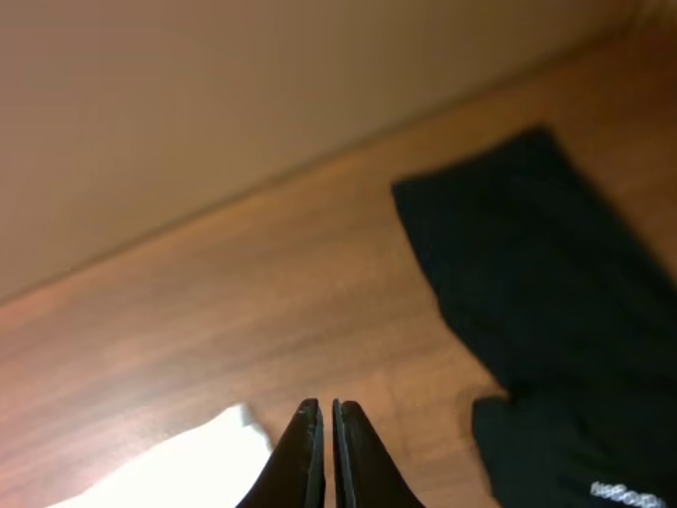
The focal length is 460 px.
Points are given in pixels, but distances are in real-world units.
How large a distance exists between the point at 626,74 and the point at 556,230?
0.233 metres

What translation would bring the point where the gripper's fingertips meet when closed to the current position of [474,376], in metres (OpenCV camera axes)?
(0.140, 0.091, 0.375)

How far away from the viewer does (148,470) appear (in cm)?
52.9

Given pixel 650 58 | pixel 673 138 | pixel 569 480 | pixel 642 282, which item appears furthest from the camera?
pixel 650 58

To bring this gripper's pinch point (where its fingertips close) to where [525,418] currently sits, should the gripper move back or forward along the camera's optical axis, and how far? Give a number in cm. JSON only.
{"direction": "forward", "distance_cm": 33.5}

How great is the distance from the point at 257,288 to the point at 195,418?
0.170 meters

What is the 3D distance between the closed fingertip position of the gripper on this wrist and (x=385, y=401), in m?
0.412

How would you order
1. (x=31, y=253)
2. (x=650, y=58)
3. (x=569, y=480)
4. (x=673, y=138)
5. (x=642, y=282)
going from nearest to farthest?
(x=569, y=480) < (x=642, y=282) < (x=673, y=138) < (x=650, y=58) < (x=31, y=253)

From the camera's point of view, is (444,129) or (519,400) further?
(444,129)

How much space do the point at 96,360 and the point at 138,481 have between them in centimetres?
17.4

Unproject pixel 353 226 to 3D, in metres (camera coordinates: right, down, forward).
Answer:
(0.019, -0.035, 0.579)

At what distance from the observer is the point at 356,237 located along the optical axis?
572 mm

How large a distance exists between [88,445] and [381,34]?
1.952 feet

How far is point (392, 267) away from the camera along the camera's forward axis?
0.542 metres

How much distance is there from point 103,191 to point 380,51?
1.204ft

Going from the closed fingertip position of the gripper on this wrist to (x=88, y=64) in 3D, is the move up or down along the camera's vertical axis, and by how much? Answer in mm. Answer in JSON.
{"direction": "up", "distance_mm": 205}

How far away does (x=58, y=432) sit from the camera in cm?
58.4

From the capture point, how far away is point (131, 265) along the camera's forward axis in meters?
0.656

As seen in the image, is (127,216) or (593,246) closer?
(593,246)

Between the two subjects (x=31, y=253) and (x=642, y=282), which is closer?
(x=642, y=282)

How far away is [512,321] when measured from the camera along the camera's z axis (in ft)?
1.555

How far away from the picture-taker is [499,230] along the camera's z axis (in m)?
0.515

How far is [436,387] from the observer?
47.6cm

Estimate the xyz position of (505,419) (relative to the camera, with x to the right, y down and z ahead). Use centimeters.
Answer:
(15.9, 15.8, 43.4)

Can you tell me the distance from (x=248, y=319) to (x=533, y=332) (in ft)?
1.073

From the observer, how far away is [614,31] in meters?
0.575

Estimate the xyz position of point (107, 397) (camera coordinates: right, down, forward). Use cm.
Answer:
(-29.6, 18.4, 58.3)
